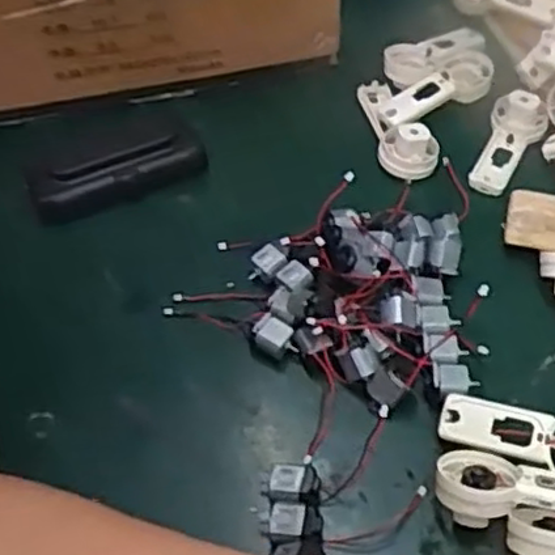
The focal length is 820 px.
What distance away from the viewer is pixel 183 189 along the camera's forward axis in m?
0.551

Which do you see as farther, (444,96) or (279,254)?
(444,96)

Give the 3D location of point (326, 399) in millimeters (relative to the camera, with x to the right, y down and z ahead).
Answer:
(27, 66, 447)

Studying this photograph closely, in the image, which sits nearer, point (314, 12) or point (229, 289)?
point (229, 289)

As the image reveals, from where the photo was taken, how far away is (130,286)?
0.501 m

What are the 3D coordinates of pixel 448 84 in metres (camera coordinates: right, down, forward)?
(0.122, -0.138, 0.575)

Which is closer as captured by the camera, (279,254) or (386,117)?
(279,254)

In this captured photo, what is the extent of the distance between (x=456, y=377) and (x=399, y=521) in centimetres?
8.5

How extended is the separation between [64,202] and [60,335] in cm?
9.7

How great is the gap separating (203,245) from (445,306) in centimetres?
15.7

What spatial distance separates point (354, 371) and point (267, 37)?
0.270 metres

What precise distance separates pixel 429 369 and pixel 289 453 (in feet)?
0.281

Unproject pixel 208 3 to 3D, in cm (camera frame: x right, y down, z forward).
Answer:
(-4.4, -18.1, 55.5)

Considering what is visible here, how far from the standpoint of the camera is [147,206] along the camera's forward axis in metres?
0.547

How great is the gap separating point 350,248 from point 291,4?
19.6cm

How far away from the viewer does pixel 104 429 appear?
1.458ft

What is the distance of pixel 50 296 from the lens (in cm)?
50.0

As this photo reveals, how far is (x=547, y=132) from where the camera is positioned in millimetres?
560

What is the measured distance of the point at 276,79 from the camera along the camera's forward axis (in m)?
0.614

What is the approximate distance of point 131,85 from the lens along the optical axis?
0.594 metres

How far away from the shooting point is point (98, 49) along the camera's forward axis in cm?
56.5
